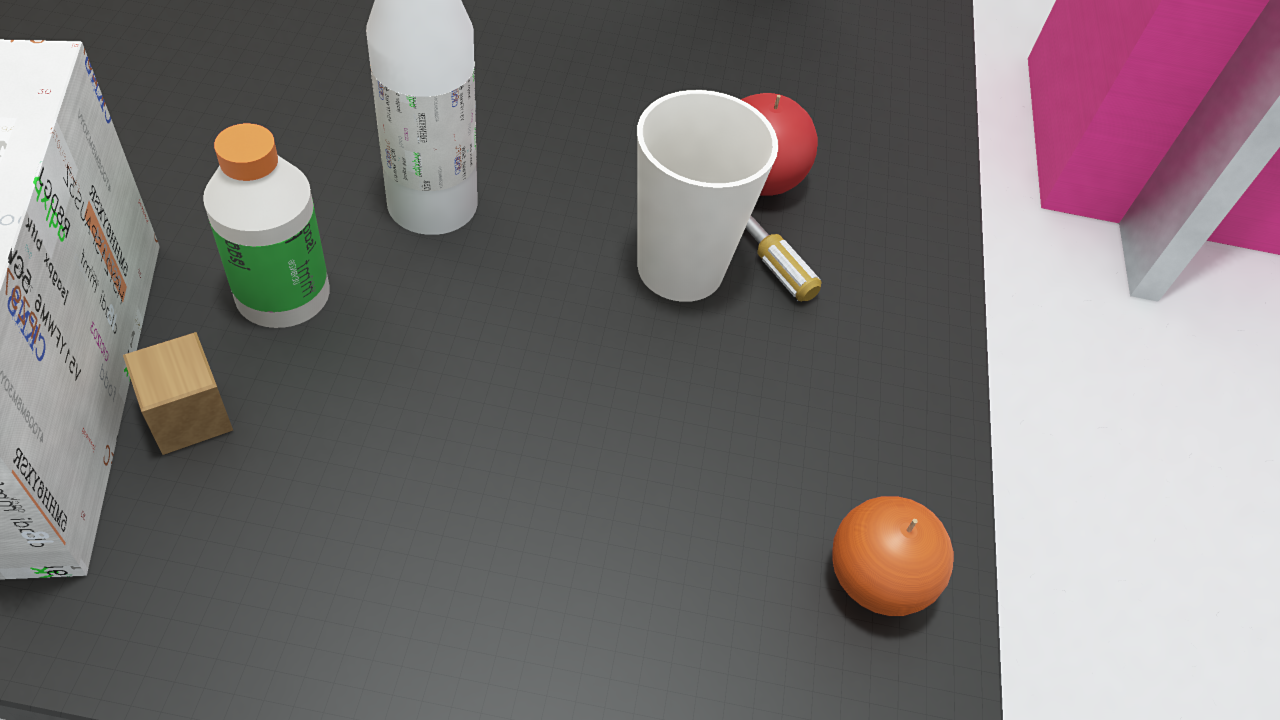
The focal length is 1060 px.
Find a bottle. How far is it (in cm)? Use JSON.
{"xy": [265, 230], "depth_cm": 57.2}
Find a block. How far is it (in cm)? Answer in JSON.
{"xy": [177, 393], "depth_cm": 55.1}
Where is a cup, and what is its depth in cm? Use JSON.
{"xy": [691, 211], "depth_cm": 60.5}
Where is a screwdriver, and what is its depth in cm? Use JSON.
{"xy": [785, 263], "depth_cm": 68.8}
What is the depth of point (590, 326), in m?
0.664
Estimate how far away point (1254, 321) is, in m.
1.572
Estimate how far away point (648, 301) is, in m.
0.681
